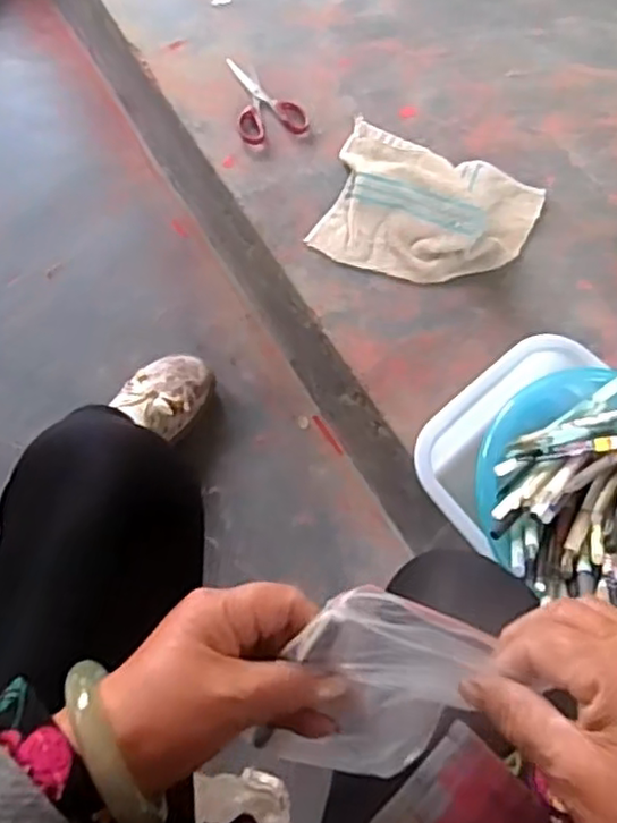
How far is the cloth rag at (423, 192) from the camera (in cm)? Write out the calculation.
Opposite edges: (339, 154), (536, 225)
Real size across the view ≈ 23.9 cm
Size in the image = √((536 − 339)² + (225 − 154)²) = 209 px
Focal length ≈ 750 px
Depth = focal length × real size ÷ size in the image = 750 × 23.9 ÷ 209 = 85.8 cm
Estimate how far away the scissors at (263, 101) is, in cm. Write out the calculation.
Opposite edges: (233, 60), (248, 146)
Real size across the view ≈ 10.8 cm
Size in the image = √((248 − 233)² + (146 − 60)²) = 87 px
Depth = focal length × real size ÷ size in the image = 750 × 10.8 ÷ 87 = 93.1 cm
